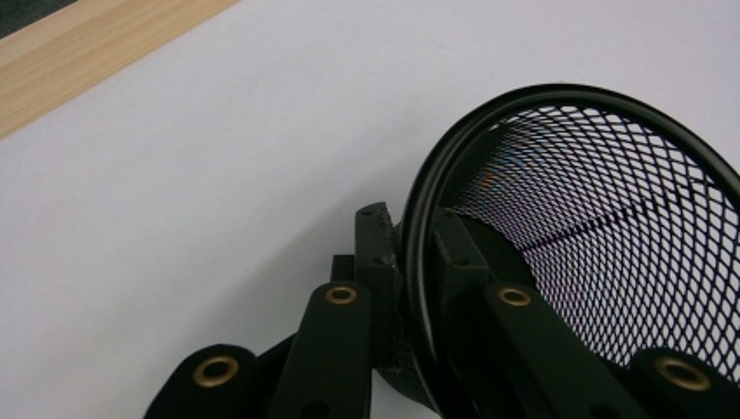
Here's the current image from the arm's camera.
1. Is the point at (709, 116) more than 100 mm from where the picture was taken?
Yes.
2. Does the point at (278, 254) lie beyond 350 mm of the camera?
No.
3. From where the camera stands, is the point at (88, 151) or the point at (28, 398) closer?
point at (28, 398)
4. How far is the point at (28, 398) away from the point at (88, 151)? Use mm. Just the number.
123
5. If I'm looking through this camera, how far away is the point at (655, 39)? Use mm. Just the number.
236
6. Where along the depth axis is the point at (381, 63), counting from the camera? Use mm. Just the number.
228
7. Tell me how far it is between the point at (566, 79) and the point at (655, 39). Use mm. Just the number.
70
